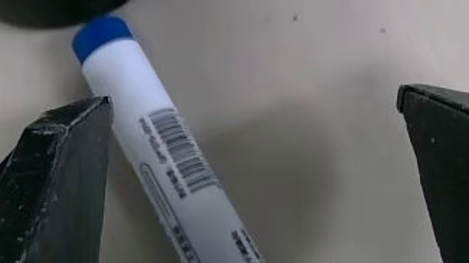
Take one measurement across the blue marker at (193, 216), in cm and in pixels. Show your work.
Actual span ≈ 1.3 cm
Edges: (166, 233), (228, 197)
Apparent span = √((228 - 166)² + (233 - 197)²) = 72 px
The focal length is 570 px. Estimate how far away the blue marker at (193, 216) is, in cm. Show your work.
Distance from the camera = focal length · actual span / apparent span = 570 · 1.3 / 72 = 10.3 cm
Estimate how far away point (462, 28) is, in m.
0.127
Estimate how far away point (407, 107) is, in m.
0.101
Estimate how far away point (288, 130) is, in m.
0.120
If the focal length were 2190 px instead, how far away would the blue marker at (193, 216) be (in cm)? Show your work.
Distance from the camera = focal length · actual span / apparent span = 2190 · 1.3 / 72 = 39.5 cm
